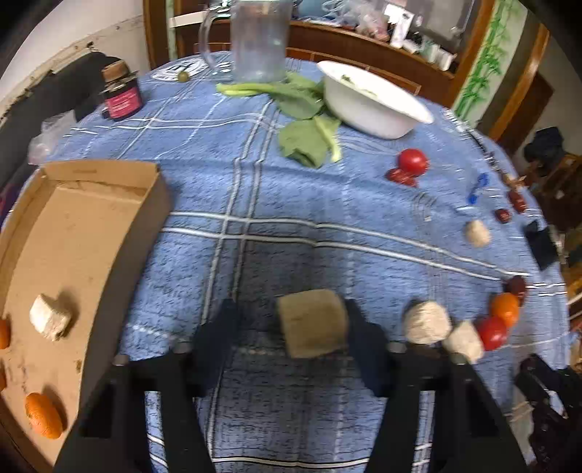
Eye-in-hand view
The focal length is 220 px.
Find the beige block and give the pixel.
(x=312, y=324)
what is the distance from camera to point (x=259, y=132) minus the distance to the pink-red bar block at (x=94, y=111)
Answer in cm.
not in view
